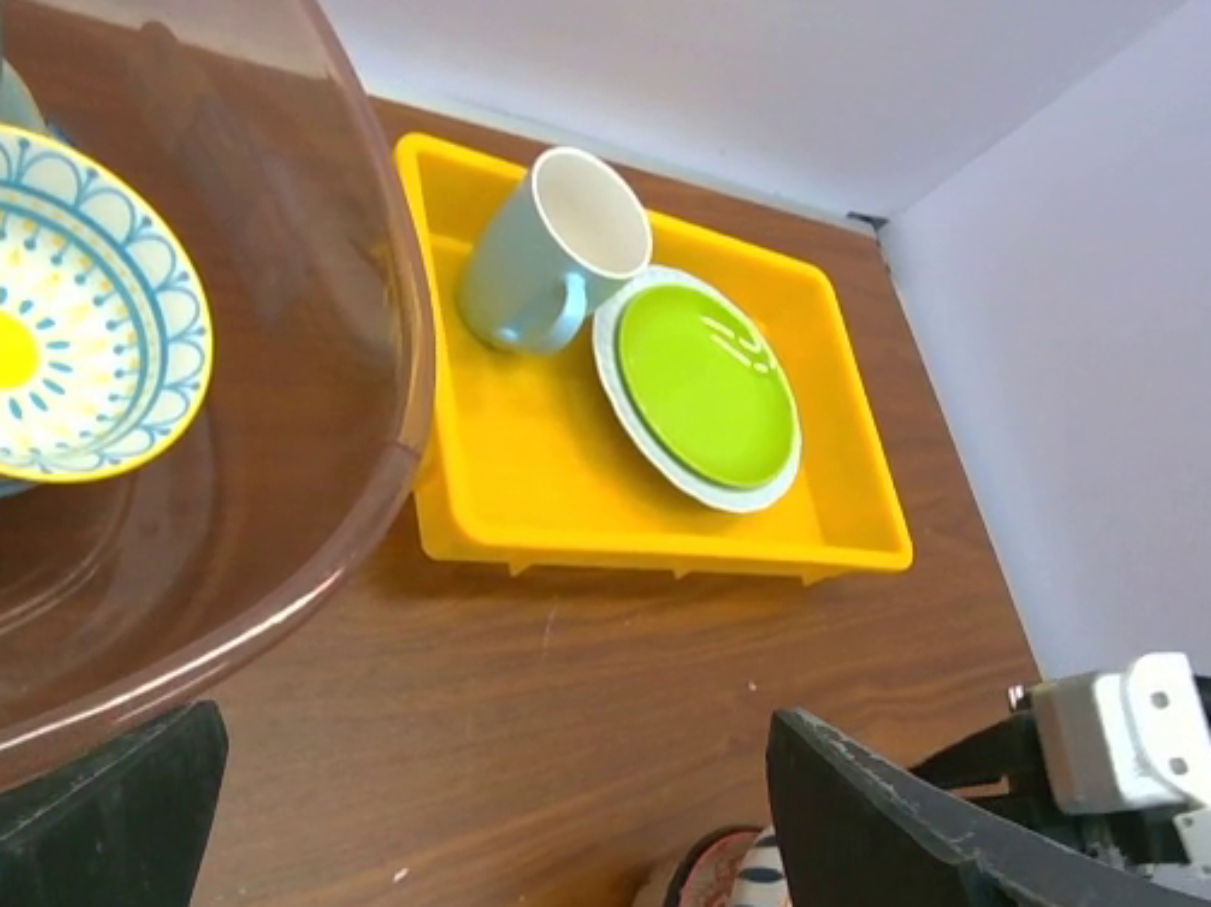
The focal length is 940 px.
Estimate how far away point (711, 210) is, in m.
0.776
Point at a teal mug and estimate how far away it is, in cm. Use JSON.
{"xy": [566, 241], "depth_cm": 52.6}
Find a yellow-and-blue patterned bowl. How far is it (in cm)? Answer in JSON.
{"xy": [1, 289], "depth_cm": 33.8}
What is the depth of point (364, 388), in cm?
36.2
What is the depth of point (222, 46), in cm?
39.3
